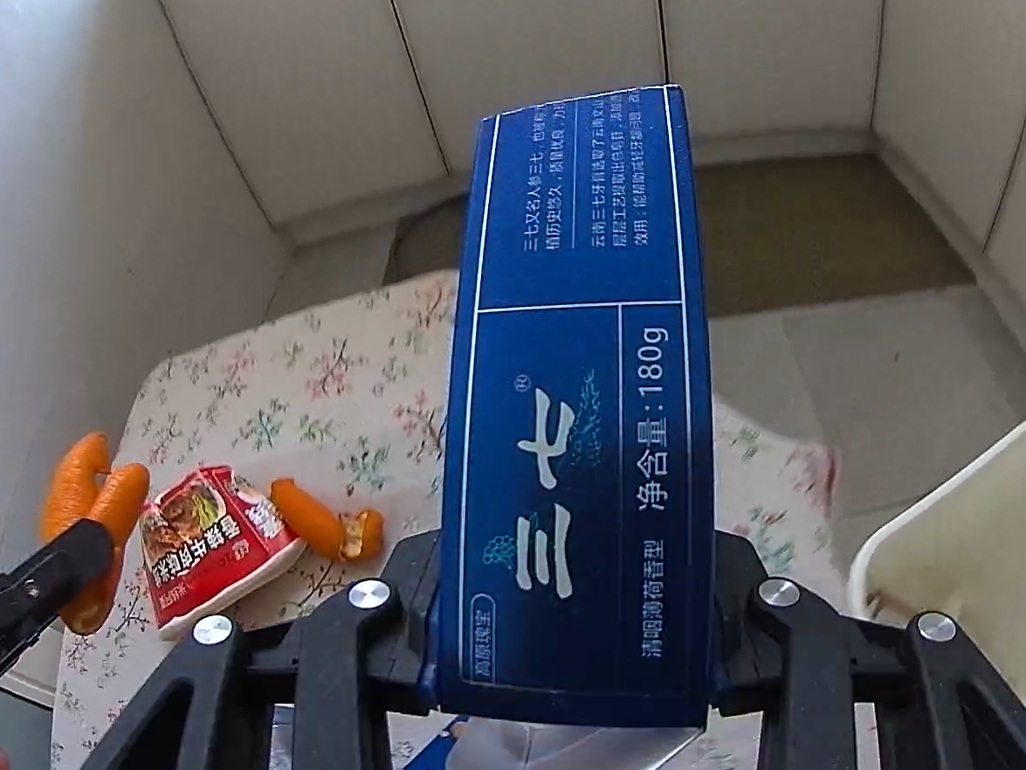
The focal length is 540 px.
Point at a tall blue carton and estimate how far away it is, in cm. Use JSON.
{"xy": [586, 351], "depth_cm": 8.3}
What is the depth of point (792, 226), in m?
0.81
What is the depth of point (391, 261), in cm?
92.0
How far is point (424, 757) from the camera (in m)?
0.20
